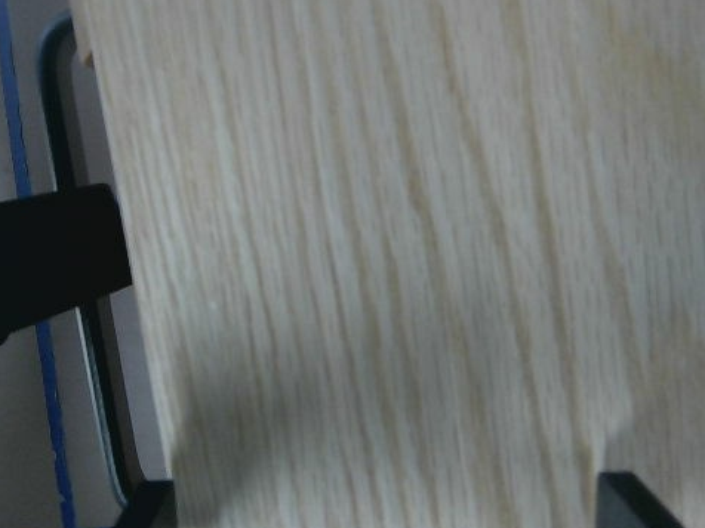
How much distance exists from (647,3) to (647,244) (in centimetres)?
4.8

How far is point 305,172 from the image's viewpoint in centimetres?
14.5

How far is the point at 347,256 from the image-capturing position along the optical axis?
5.81 inches

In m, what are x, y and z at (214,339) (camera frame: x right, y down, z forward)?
(-0.030, 0.017, 0.151)

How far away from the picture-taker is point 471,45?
140 mm

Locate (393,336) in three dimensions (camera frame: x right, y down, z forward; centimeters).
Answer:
(0.9, 1.6, 15.0)

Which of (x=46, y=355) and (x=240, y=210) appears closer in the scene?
(x=240, y=210)

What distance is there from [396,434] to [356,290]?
3.3 cm

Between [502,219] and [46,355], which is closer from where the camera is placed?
[502,219]

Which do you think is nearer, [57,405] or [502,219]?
[502,219]

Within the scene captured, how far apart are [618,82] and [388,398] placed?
0.081m

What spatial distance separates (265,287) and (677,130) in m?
0.091

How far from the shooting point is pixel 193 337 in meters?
0.151

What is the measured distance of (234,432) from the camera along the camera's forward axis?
6.06 inches

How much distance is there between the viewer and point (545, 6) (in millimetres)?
138

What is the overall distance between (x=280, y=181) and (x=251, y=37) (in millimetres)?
30

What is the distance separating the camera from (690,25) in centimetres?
13.7

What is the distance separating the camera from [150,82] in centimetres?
14.3

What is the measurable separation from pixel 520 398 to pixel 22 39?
0.429 m

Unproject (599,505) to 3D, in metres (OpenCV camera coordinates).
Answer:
(0.052, 0.051, 0.148)

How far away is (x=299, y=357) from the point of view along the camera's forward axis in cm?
15.1
